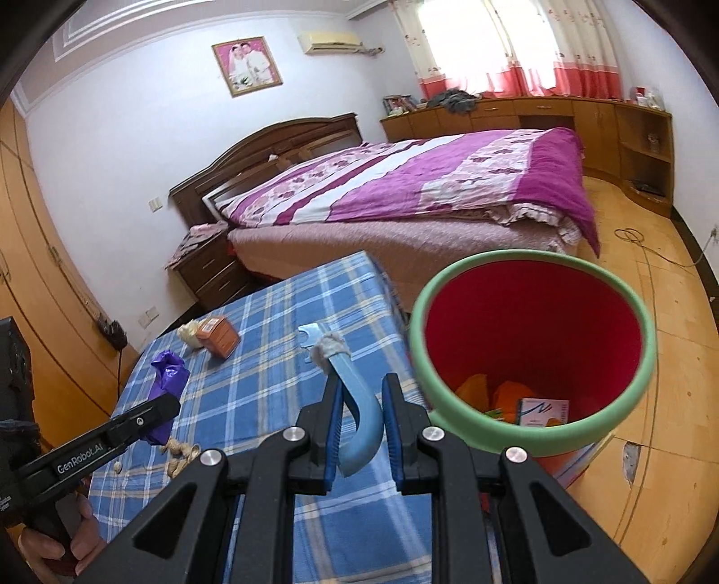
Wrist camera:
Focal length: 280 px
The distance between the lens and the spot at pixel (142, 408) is 13.3 cm.
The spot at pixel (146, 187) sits 140.3 cm from the camera.
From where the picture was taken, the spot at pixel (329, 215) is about 105.9 cm away.
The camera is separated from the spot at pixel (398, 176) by 113.5 cm.
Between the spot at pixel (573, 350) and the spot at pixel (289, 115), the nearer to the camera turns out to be the spot at pixel (573, 350).
